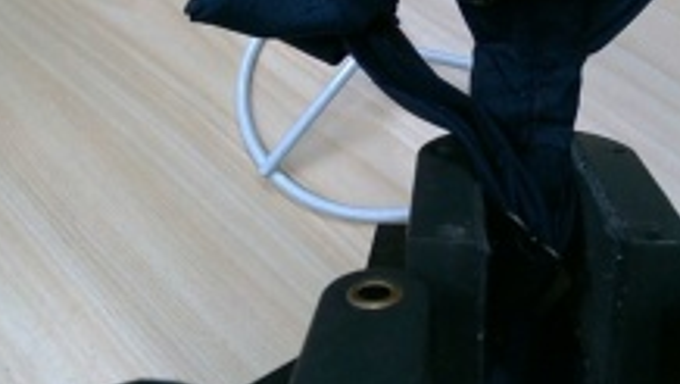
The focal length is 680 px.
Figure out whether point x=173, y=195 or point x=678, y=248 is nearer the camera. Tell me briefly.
That would be point x=678, y=248.

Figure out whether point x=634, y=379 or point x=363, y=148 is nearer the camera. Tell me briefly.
That would be point x=634, y=379.

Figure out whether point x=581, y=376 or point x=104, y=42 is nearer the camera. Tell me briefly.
That would be point x=581, y=376.

